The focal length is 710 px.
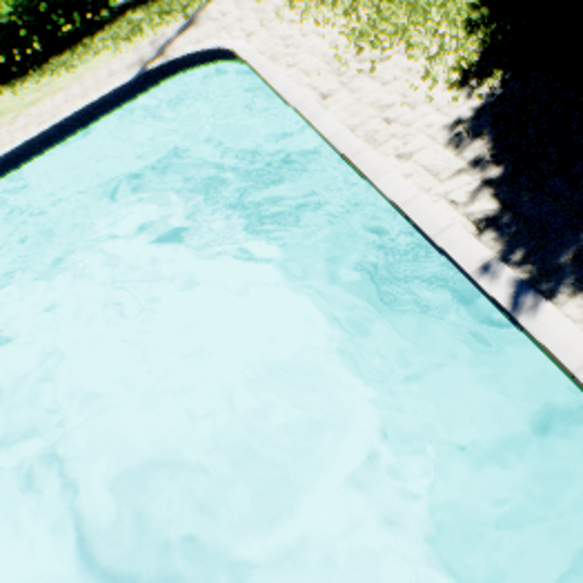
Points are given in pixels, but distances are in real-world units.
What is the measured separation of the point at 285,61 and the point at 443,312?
235 inches

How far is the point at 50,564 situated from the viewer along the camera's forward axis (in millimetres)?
10714

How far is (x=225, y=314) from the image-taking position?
13.3 meters

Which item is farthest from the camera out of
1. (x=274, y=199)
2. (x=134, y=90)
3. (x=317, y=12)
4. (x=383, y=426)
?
(x=134, y=90)

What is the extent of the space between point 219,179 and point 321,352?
8.82 m

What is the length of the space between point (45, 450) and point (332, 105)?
7499 millimetres

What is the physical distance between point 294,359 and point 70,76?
40.7ft

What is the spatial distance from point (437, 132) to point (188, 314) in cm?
690

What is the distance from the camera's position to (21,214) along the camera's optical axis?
17946 millimetres

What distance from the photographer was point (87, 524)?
35.9 ft

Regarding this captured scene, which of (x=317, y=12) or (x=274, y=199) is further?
(x=274, y=199)

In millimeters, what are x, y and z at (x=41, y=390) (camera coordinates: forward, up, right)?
(14826, -1871, -4559)

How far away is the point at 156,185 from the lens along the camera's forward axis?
724 inches

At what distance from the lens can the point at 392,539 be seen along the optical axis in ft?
25.5

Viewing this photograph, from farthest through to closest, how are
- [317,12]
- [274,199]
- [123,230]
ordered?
1. [123,230]
2. [274,199]
3. [317,12]

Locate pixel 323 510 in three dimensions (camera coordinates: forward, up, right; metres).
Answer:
(8.64, -2.61, 0.44)

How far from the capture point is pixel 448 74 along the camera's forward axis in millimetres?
9681

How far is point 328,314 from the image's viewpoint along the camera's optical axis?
1163 centimetres

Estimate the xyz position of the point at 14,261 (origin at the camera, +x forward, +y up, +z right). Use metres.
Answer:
(18.44, 0.72, -6.27)

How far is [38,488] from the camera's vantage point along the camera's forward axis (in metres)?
12.3

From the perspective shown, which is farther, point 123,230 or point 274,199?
point 123,230

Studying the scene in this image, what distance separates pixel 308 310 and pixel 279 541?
4.30m

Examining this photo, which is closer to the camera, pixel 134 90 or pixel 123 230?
pixel 134 90
